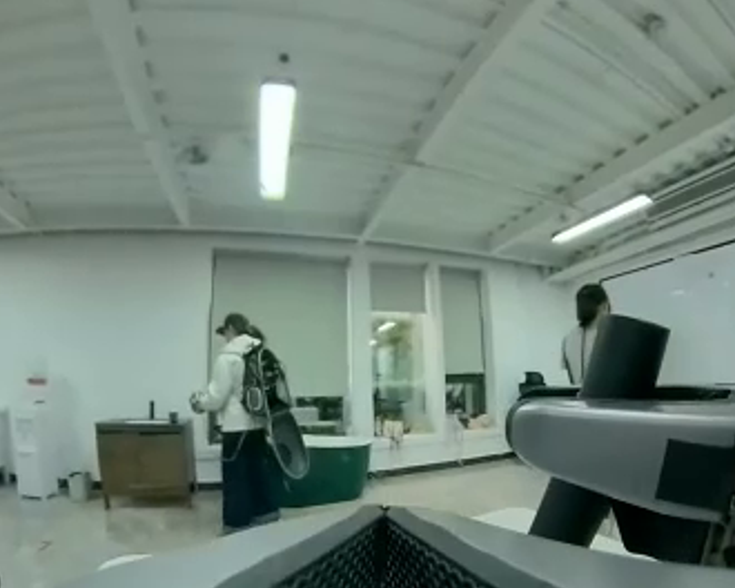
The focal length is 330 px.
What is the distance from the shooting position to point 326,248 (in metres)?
3.92

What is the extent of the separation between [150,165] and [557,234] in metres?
4.02

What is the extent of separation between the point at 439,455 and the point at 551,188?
318.7 cm

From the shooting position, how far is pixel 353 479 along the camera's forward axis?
8.894 ft

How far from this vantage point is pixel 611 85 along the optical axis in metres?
1.78

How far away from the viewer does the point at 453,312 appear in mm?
4278

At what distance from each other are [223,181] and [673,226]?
4.74 meters

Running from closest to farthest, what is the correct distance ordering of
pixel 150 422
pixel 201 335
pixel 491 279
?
pixel 150 422 → pixel 201 335 → pixel 491 279

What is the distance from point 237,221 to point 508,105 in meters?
2.70

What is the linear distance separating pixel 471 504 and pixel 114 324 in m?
3.88

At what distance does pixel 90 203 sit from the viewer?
2.90 m

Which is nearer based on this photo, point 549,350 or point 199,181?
point 199,181

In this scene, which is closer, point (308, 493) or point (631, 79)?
point (631, 79)

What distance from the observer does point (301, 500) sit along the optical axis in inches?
99.97

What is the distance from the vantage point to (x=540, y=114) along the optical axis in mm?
2176

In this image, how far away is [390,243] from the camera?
13.659 feet

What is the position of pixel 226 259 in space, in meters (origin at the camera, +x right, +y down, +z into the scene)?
(-1.569, -0.407, 3.639)

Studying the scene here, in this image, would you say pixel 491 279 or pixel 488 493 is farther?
pixel 491 279

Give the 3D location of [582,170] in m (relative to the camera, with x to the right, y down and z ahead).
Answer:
(1.968, -1.199, 2.779)

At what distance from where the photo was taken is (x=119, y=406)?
2.83m

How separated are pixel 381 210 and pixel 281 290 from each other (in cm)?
142.1

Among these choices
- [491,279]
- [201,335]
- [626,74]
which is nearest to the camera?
[626,74]

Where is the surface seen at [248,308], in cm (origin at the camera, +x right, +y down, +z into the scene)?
(-129.8, 14.1, 358.2)
